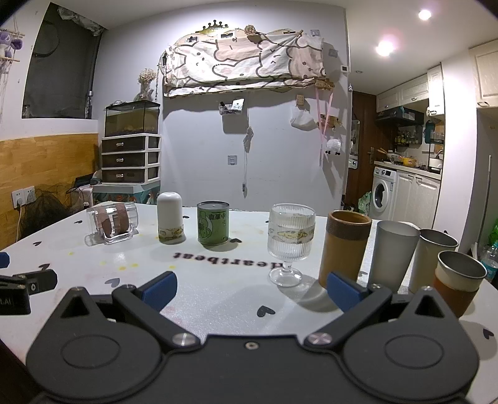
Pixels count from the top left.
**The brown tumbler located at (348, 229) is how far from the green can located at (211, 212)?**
11.0 inches

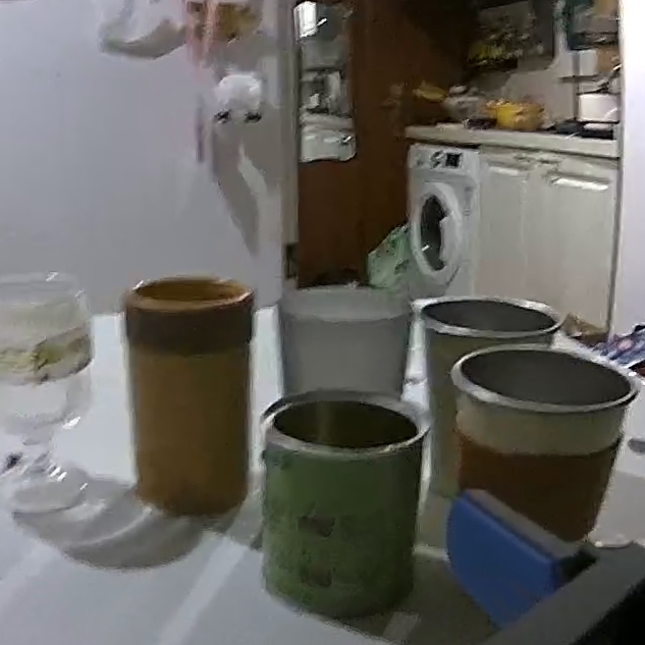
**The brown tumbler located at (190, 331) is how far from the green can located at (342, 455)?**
4.6 inches

